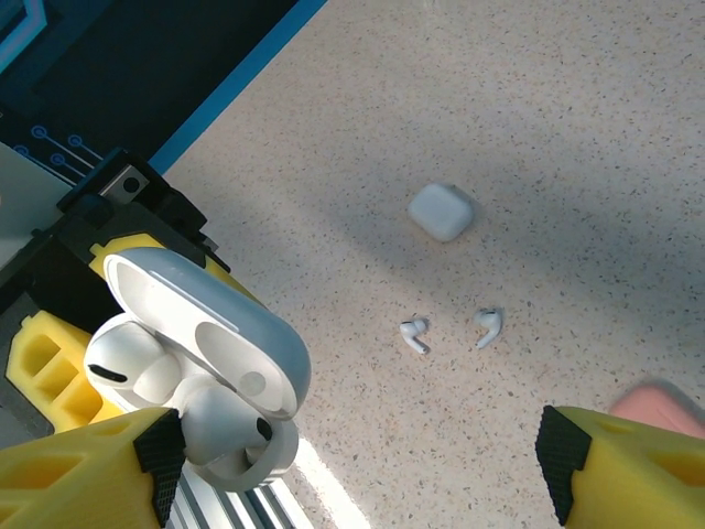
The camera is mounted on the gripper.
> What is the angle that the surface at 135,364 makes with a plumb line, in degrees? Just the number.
49
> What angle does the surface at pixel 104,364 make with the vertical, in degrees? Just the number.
66
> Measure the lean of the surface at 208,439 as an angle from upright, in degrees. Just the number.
57
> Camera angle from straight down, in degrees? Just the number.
35
